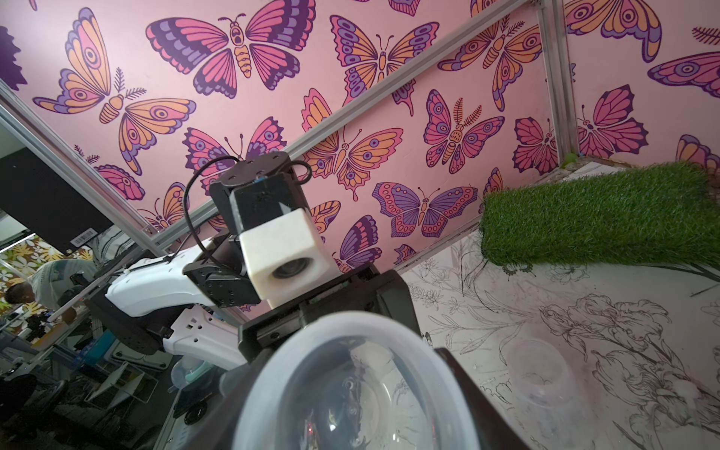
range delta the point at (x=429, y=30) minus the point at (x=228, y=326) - 12.3 centimeters.
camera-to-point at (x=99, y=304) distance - 32.3 centimeters.
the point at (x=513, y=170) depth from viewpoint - 70.0 centimeters.
